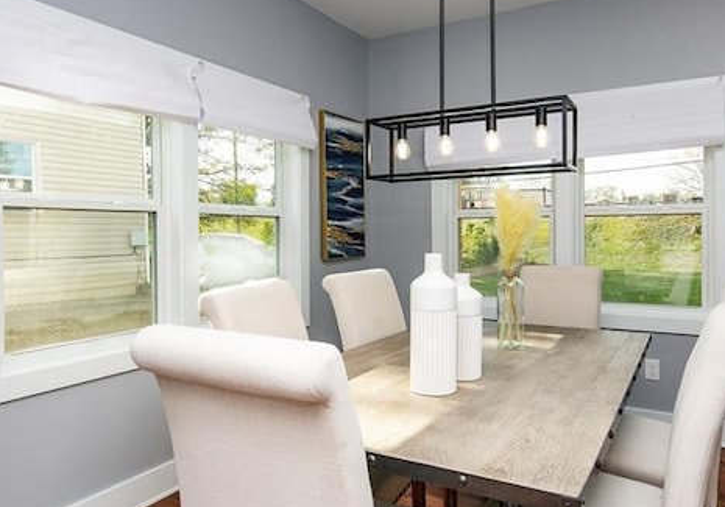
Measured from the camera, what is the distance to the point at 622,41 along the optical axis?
3.25 metres

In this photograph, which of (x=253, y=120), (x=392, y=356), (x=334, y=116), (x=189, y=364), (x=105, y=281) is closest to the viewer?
(x=189, y=364)

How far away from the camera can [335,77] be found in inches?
151

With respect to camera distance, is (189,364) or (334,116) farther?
(334,116)

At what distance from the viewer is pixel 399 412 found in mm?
1474

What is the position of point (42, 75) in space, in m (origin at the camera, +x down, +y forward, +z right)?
(-0.65, 2.10, -1.17)

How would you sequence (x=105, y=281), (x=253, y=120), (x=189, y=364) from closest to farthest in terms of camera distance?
(x=189, y=364)
(x=105, y=281)
(x=253, y=120)

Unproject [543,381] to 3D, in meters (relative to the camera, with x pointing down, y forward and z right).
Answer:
(0.41, 1.75, 0.58)

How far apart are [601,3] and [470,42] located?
864 mm

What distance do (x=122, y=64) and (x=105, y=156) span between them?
420mm

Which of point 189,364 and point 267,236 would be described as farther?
point 267,236

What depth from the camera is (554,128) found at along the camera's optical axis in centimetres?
330

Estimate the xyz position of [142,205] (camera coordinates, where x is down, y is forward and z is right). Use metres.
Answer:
(-0.23, 2.68, -1.03)

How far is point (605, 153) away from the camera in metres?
3.25

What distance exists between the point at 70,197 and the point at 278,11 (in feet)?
5.52

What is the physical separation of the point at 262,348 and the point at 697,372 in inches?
36.4

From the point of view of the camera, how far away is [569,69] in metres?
3.43

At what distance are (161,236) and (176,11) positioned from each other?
108cm

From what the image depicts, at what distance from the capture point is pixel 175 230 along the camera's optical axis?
2.78 metres

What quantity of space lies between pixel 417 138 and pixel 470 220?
28.1 inches

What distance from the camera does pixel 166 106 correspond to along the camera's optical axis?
255 cm

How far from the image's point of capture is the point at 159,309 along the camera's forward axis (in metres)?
2.79

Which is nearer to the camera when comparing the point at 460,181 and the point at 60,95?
the point at 60,95
